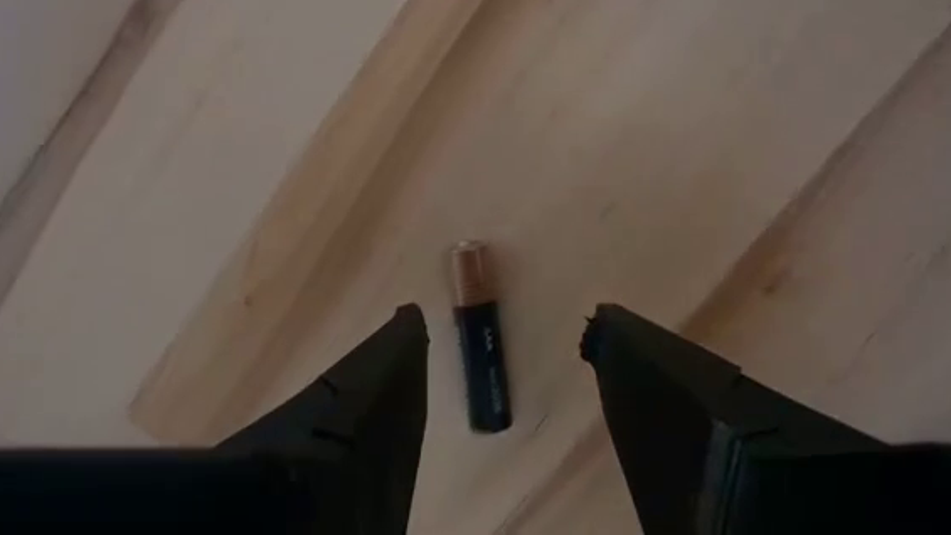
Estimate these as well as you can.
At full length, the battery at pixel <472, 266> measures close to 4 cm.
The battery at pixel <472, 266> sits 12 cm from the camera.
